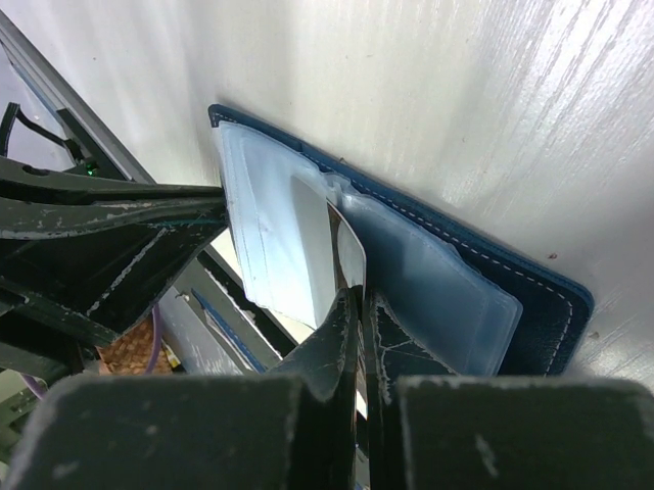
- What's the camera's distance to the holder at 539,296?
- 10 cm
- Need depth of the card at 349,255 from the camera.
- 15 cm
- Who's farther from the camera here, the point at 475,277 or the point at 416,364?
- the point at 475,277
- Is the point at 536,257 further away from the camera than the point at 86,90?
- nope
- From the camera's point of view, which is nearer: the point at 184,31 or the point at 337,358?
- the point at 337,358
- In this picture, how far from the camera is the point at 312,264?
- 19 cm
